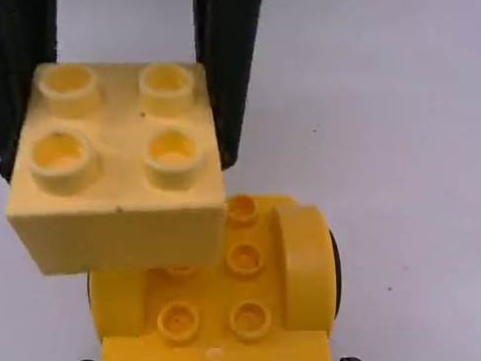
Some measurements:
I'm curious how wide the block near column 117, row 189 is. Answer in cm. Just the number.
3.0

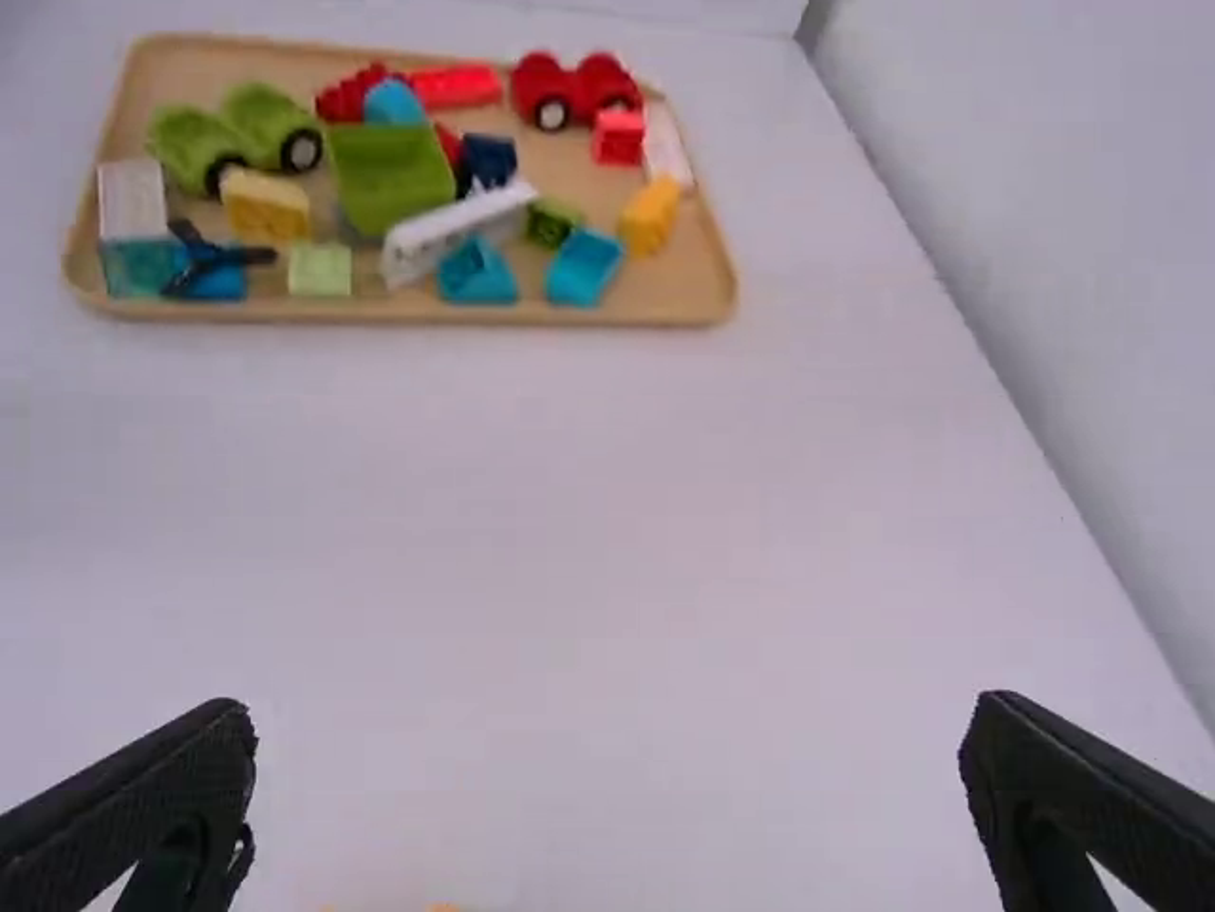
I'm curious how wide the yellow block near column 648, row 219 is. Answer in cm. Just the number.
3.2

